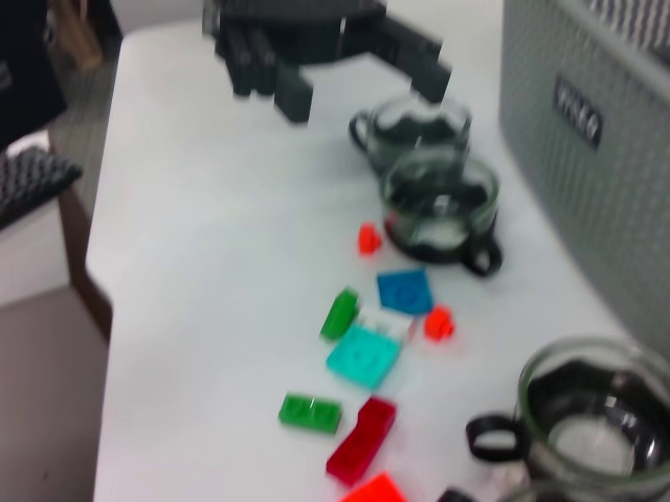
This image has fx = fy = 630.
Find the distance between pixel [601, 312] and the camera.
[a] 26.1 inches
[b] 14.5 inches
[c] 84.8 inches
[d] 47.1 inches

[b]

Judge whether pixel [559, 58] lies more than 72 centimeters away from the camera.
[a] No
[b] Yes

[a]

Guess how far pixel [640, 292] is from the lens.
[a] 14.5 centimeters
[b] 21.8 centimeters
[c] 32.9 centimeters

[c]

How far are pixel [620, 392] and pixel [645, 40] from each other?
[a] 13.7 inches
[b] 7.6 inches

[a]

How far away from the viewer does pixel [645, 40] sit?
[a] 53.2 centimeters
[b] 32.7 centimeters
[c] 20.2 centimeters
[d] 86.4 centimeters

[a]

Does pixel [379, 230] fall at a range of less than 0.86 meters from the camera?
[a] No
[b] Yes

[b]

